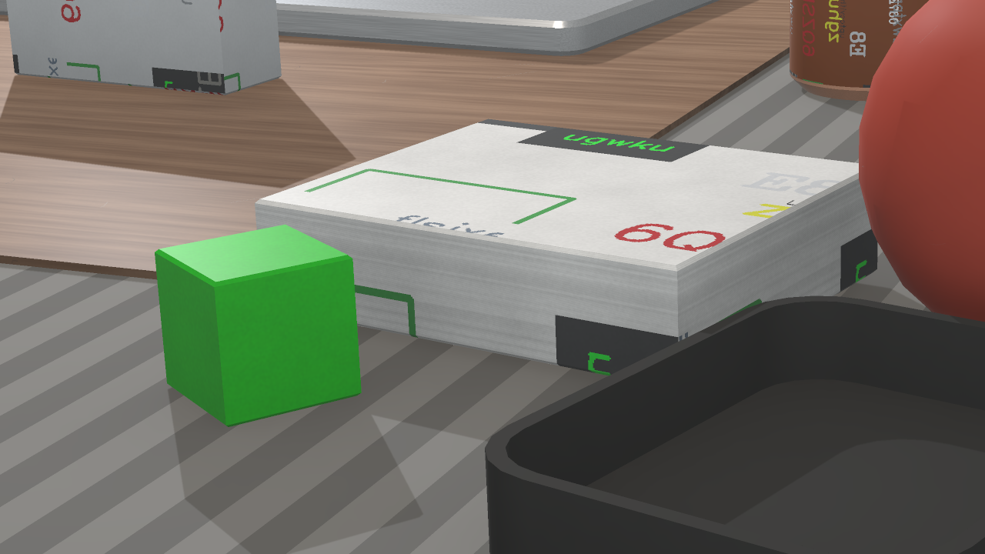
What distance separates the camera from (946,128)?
0.365 meters

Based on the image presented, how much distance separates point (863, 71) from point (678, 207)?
21.6 cm

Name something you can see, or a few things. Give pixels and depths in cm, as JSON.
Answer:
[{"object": "box", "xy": [579, 238], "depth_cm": 39.5}]

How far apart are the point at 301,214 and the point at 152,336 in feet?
0.136

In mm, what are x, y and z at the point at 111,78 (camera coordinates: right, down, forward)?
(-127, -66, 679)

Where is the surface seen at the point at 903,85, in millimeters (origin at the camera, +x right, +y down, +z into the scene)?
(76, -35, 376)

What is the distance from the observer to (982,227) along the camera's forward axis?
0.362 metres

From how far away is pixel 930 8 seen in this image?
0.385 metres

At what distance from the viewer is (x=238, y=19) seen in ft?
2.150

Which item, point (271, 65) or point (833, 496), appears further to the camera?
point (271, 65)

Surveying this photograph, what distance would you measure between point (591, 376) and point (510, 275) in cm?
2.5

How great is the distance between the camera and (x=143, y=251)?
48.7 cm

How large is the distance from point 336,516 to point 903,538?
0.303 ft

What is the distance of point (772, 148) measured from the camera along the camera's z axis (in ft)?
1.860

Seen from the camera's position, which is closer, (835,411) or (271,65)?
(835,411)

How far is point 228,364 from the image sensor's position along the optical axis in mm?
376

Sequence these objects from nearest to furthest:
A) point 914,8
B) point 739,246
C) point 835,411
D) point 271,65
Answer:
point 835,411, point 739,246, point 914,8, point 271,65

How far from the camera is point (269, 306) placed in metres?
0.377
